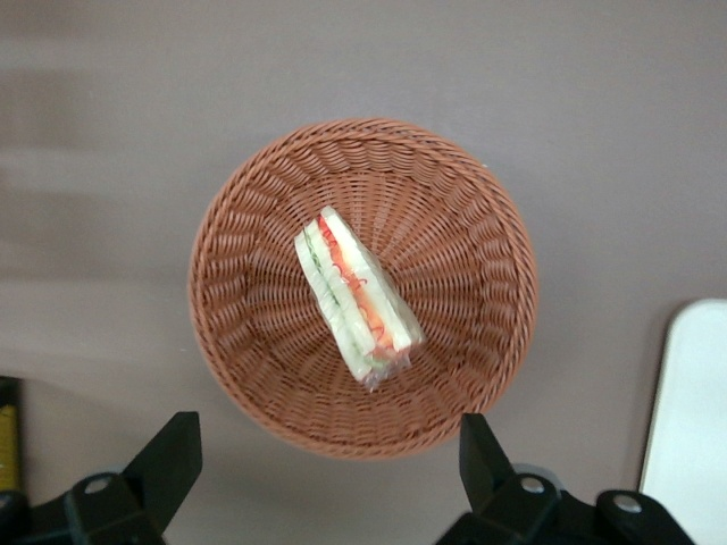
Operator: At what distance from the camera does the basket at (477,274) appear? [inches] Leave out the unit.
Robot: 16.0
Operator: At what distance from the camera does the sandwich at (354,298) appear? [inches] Leave out the unit.
Robot: 12.8
Operator: At what distance from the camera does the spot at pixel (240,259) appear? [inches] Leave out the unit.
Robot: 15.9
Operator: At what distance from the camera does the spot at pixel (262,63) appear? [inches] Leave out the unit.
Robot: 15.6
